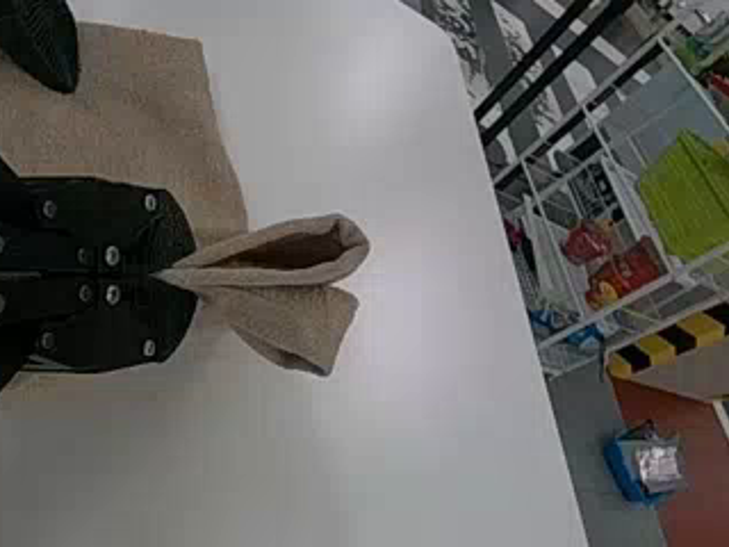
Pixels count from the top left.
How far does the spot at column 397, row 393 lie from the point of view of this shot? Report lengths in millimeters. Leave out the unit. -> 372
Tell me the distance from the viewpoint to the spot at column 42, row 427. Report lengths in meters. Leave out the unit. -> 0.241
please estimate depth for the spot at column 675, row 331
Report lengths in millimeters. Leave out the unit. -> 1920
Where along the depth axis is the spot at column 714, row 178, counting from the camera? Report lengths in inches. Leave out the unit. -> 50.6
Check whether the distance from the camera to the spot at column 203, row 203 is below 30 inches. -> yep
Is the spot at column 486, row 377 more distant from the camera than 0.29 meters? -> yep
